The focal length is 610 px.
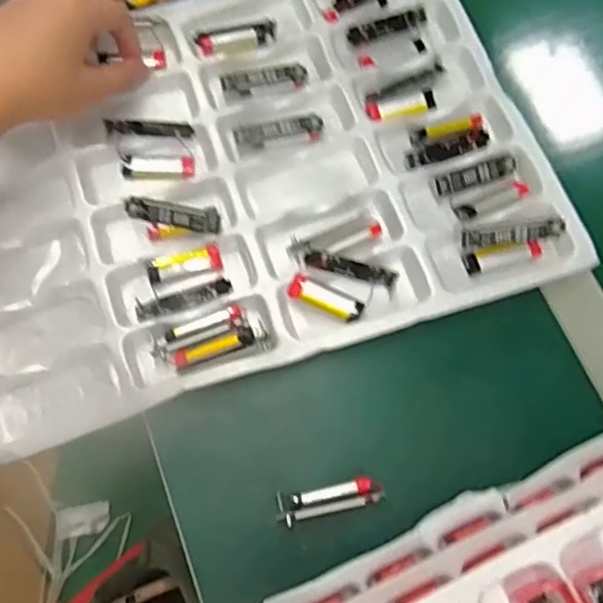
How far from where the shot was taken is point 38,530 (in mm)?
1090

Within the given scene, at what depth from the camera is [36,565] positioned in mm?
1065

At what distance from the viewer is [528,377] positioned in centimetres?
48.2

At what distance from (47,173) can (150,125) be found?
0.286 feet

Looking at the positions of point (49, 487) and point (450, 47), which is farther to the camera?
point (49, 487)

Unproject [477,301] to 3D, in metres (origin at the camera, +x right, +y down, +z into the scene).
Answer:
(0.120, 0.000, 0.421)

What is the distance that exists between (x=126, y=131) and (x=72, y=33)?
0.08 metres

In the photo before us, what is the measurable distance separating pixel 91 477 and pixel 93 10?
923mm

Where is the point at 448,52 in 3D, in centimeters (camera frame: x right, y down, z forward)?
(12.2, -20.7, 50.1)

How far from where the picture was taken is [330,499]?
38.9 centimetres

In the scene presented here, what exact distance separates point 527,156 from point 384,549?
299mm

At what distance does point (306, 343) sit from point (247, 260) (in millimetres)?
77

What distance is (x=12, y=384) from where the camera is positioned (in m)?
0.42

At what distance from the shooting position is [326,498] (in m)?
0.39

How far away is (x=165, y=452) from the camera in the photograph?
2.736 feet

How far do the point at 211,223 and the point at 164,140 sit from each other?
0.09 meters

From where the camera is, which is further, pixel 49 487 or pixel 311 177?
pixel 49 487

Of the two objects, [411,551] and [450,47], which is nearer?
[411,551]

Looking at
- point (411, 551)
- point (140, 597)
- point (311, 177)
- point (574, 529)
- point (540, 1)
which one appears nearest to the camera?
point (574, 529)

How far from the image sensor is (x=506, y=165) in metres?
0.47

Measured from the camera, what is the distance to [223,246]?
0.44 m

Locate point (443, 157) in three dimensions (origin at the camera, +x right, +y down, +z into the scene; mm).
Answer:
(111, -113, 478)

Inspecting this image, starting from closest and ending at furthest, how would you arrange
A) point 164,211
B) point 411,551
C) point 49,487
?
point 411,551
point 164,211
point 49,487
